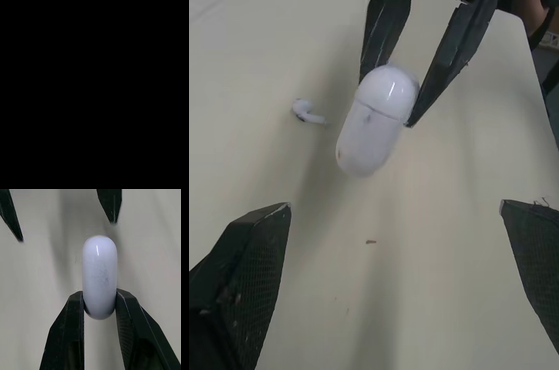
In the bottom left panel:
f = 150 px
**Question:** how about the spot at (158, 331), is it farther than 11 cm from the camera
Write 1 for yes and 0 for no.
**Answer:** 0

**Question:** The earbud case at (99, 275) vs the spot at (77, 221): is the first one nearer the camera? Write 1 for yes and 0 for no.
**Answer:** 1

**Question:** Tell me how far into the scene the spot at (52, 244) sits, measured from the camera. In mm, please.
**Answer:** Roughly 196 mm

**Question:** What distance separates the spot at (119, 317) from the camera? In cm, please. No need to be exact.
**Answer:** Roughly 8 cm

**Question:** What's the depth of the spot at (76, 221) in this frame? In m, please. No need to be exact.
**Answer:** Roughly 0.20 m

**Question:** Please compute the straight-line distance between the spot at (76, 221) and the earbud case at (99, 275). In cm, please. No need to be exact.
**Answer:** Roughly 15 cm

